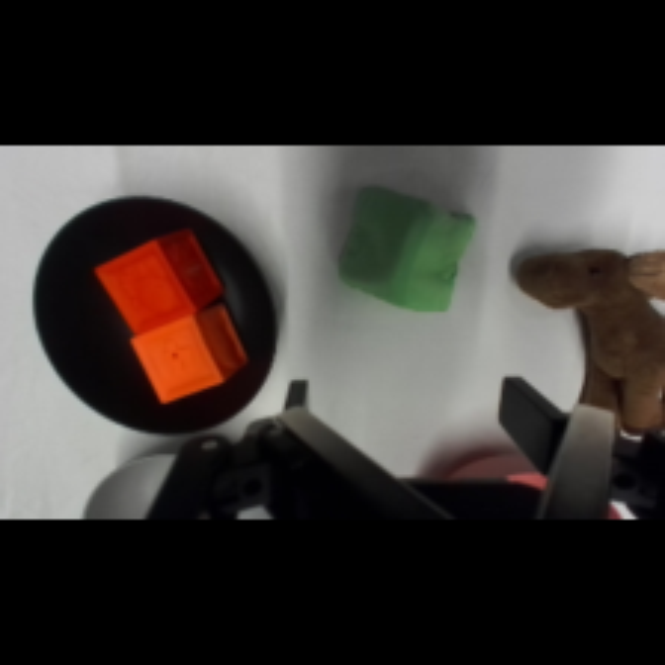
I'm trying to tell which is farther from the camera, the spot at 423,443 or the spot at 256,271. spot at 423,443
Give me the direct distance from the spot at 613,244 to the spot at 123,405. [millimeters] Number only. 418
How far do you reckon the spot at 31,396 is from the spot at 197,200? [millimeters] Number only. 250
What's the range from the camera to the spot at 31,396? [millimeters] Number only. 343
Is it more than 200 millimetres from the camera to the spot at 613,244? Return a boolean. True
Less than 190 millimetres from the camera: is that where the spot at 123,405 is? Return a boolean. False
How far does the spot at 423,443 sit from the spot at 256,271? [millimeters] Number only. 225
